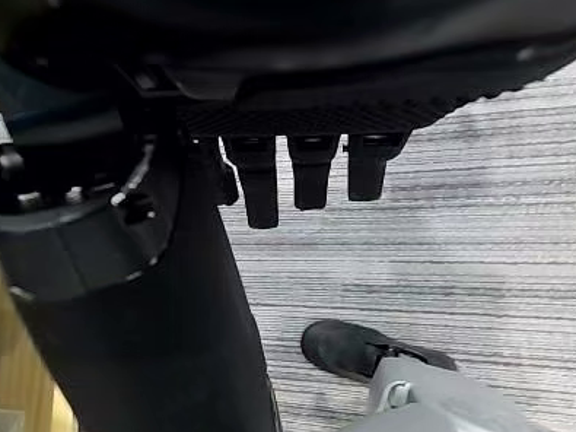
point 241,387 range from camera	3.3 in
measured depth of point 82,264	2.4 in
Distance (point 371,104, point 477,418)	10.5 in
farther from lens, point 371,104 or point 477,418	Point 477,418
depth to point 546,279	20.9 in
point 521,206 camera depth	21.7 in
